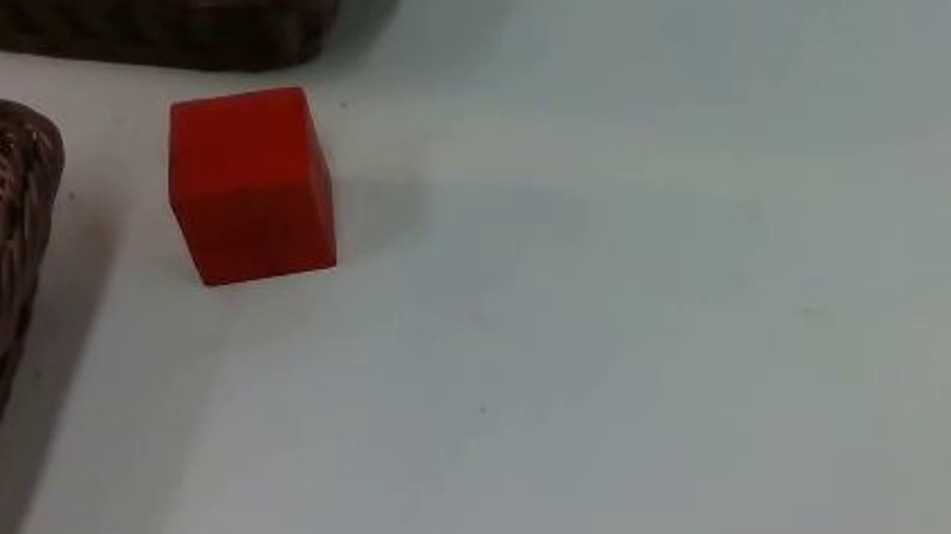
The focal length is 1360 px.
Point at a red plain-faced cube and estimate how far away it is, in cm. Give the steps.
Pixel: (247, 162)
Edge pixels: (235, 96), (264, 278)
Size in pixels = sqrt((264 - 235)**2 + (278 - 96)**2) = 184 px
True size ~ 6.6 cm
Distance = focal length * true size / size in pixels = 1360 * 6.6 / 184 = 48.8 cm
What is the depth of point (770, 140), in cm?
54.7
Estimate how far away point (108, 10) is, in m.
0.547
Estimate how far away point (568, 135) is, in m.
0.552
